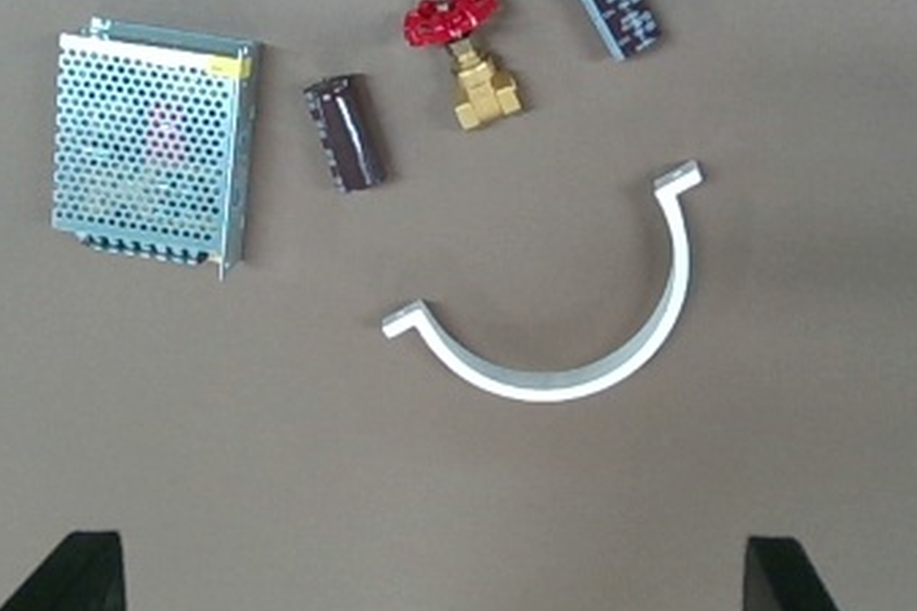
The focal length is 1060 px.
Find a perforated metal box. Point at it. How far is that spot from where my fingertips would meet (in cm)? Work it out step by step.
Where the fingertips would meet: pixel (433, 594), depth ≈ 16.4 cm
Perforated metal box: pixel (155, 104), depth ≈ 56.3 cm
Forward = object depth - fingertip depth = 56.3 - 16.4 = 39.9 cm
Right of the fingertips ≈ -17.4 cm
Down from the fingertips ≈ -11.1 cm
Distance = √(forward² + right² + down²) = √(39.9² + (-17.4)² + (-11.1)²) = 44.9 cm
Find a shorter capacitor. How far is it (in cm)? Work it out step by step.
Position in the image: (337, 101)
Edge pixels: (331, 76), (359, 187)
Size in pixels = √((359 - 331)² + (187 - 76)²) = 114 px
Real size ≈ 6.2 cm
Distance from the camera = focal length × real size / size in pixels = 1060 × 6.2 / 114 = 57.6 cm
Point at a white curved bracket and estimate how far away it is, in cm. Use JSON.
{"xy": [530, 386], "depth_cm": 60.7}
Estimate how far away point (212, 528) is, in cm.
66.2
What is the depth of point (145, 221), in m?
0.578
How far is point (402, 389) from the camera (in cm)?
63.2
